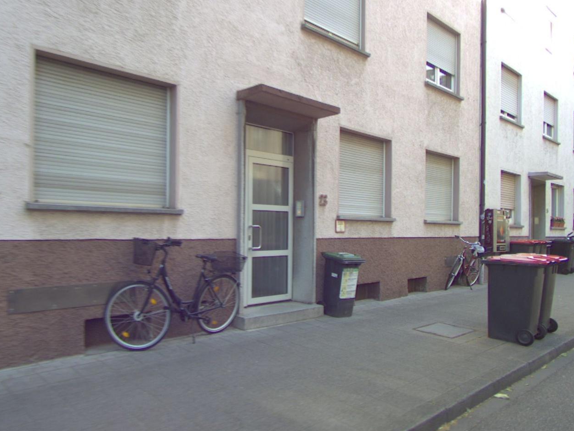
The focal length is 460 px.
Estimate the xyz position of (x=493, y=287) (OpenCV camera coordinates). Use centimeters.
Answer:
(263, 89, 628)

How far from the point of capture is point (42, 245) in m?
4.07

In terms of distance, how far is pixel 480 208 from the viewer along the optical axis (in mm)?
11639

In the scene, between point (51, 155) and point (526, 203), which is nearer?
point (51, 155)

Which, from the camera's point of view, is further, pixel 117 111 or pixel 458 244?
pixel 458 244

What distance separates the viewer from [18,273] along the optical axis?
12.8 feet

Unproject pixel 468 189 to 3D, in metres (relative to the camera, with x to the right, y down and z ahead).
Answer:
(4.13, -0.58, 11.23)

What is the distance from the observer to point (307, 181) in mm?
7034

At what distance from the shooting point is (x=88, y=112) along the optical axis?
4.61 m

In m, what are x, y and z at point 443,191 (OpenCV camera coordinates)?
(3.42, -0.52, 10.70)

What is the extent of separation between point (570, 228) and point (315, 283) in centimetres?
1398

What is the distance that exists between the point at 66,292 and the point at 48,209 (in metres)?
0.80

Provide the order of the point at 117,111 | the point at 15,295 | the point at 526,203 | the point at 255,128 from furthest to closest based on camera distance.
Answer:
the point at 526,203
the point at 255,128
the point at 117,111
the point at 15,295

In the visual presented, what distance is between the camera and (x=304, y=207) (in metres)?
6.99

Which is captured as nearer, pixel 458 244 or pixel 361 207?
pixel 361 207

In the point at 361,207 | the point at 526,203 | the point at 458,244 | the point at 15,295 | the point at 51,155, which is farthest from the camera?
the point at 526,203

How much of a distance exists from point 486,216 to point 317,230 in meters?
6.35

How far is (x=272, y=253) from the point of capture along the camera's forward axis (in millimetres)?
6724

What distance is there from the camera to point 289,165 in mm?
7030

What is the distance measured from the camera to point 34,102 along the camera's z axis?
4.17 metres

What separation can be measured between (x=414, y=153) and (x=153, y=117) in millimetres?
5822

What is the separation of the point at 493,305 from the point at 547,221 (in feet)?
35.0

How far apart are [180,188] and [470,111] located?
8367mm
